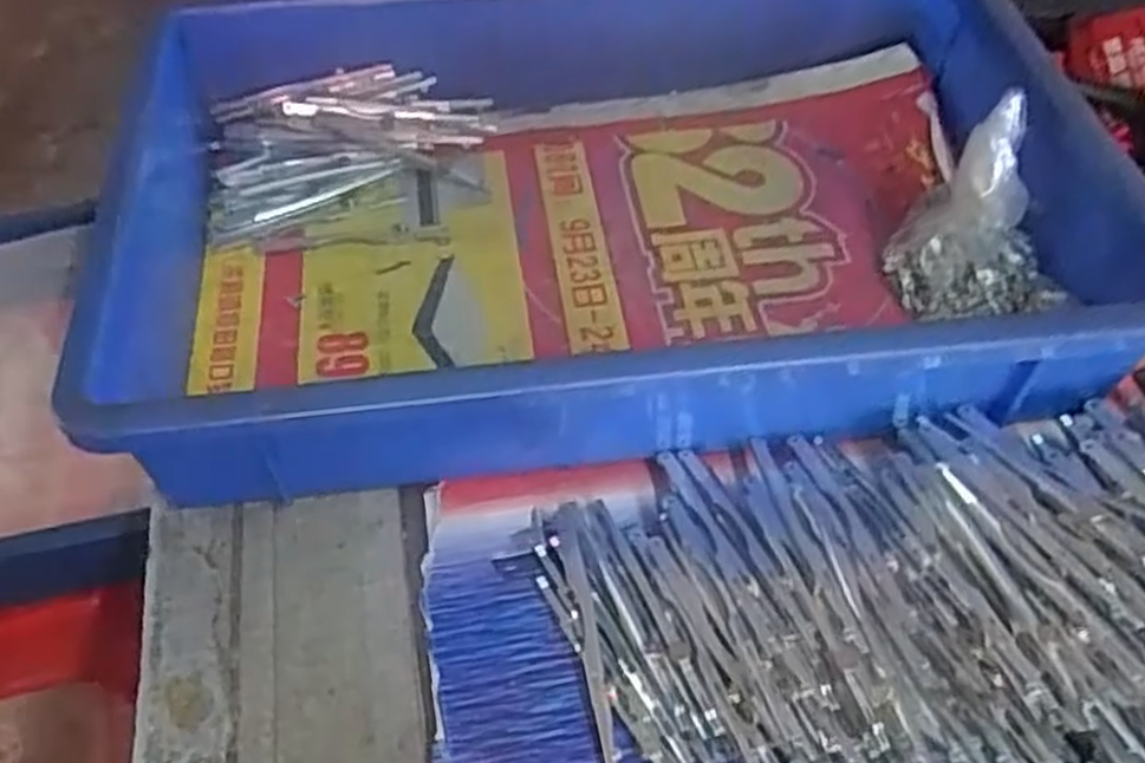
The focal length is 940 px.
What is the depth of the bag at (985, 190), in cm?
42.3
